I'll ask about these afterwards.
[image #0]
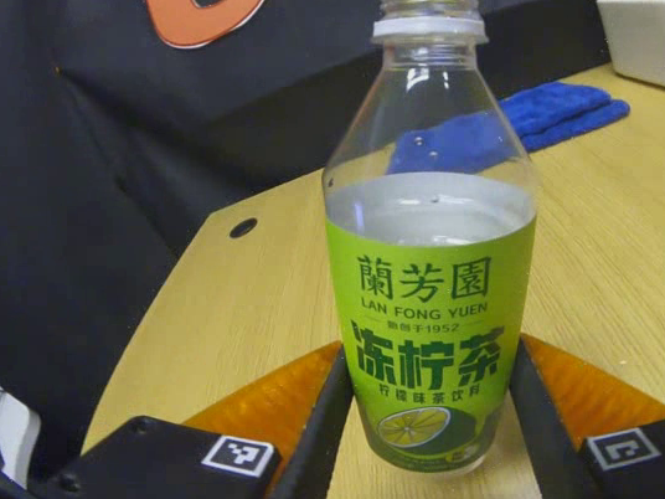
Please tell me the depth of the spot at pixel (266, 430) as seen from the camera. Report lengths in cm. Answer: about 9.6 cm
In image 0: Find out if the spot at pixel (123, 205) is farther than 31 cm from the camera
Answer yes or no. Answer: yes
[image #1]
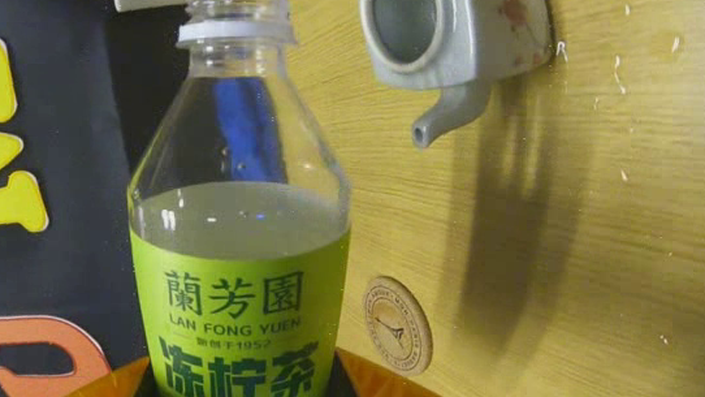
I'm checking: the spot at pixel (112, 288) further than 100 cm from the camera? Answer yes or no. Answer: no
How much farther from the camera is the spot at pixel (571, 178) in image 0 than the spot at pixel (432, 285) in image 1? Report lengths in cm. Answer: 6.5 cm
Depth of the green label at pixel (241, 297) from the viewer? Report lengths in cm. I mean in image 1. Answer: about 8.2 cm
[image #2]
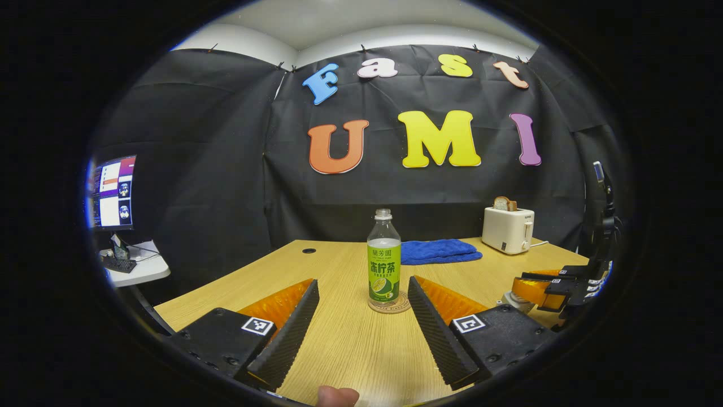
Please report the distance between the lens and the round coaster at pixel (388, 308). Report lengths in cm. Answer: about 26.5 cm
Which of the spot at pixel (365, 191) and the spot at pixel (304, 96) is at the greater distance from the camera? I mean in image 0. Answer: the spot at pixel (304, 96)
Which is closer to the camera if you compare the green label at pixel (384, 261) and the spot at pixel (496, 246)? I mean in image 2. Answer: the green label at pixel (384, 261)
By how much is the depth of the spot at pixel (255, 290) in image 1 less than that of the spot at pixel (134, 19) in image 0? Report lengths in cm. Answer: 47.6 cm
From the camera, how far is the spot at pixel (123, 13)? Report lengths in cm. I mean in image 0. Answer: about 55.4 cm
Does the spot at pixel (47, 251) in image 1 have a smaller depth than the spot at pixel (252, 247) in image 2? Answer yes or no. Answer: yes
